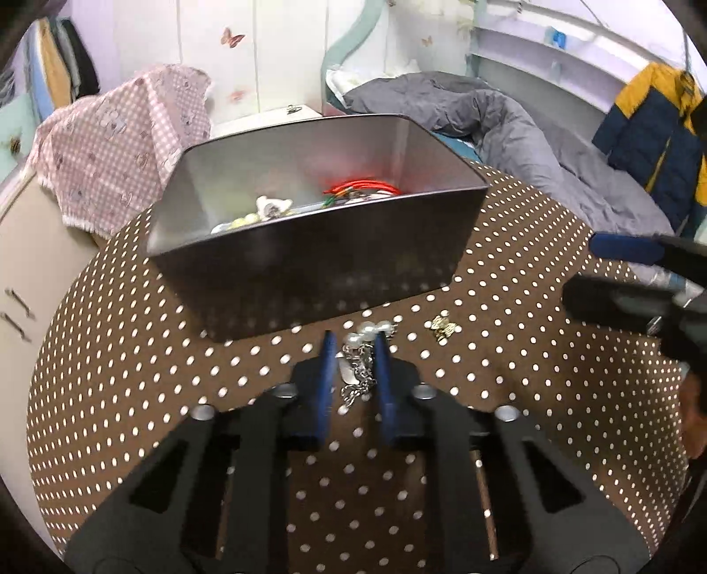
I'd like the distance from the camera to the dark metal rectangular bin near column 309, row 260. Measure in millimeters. About 102 millimeters.
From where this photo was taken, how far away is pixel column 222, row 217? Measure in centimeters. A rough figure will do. About 17 centimeters.
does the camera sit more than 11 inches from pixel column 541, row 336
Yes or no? No.
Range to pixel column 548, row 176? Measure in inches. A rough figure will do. About 22 inches.
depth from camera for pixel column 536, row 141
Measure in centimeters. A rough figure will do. About 62 centimeters.
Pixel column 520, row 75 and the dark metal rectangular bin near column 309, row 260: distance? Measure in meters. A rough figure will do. About 2.01 meters.
